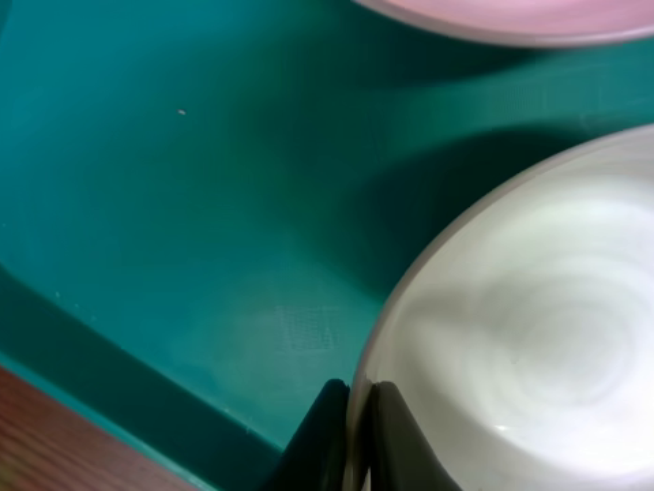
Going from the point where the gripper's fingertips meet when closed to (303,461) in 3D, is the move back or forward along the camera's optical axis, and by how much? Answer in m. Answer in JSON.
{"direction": "back", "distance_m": 0.034}

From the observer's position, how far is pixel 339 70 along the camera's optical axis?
106 millimetres

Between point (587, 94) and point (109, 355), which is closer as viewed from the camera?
point (587, 94)

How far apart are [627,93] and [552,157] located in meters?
0.025

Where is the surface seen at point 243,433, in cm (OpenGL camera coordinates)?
(-2.5, -5.6, -13.5)

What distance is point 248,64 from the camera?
10.9cm

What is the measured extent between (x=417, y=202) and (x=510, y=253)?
2.5 cm

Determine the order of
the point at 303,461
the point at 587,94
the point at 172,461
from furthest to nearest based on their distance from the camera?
the point at 172,461 → the point at 587,94 → the point at 303,461

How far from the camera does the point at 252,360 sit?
5.13 inches

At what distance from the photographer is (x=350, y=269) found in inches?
4.65

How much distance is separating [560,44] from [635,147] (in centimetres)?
2.9

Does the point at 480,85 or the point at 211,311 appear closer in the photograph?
the point at 480,85

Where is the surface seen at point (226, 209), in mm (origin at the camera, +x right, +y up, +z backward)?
(-26, 10, -120)

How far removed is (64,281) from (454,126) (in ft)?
0.386

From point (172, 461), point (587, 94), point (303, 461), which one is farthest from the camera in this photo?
point (172, 461)

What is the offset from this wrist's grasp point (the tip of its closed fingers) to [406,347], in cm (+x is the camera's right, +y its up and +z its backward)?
(1.3, 1.0, -1.0)

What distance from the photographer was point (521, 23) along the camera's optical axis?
0.094 metres

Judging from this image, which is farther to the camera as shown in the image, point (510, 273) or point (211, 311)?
point (211, 311)

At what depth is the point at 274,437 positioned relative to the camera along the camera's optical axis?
5.34 inches

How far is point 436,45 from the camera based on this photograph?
0.330 feet

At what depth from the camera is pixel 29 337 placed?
12.8 centimetres

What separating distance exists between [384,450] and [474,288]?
0.177 feet

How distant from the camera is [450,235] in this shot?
0.104 m

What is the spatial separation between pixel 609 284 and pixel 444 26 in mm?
72

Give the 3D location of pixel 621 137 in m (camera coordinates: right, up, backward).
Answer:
(0.061, 0.022, -0.087)

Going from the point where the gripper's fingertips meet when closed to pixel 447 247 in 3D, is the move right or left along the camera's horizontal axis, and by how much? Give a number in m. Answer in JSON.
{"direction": "right", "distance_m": 0.022}

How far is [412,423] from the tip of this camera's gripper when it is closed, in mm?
24
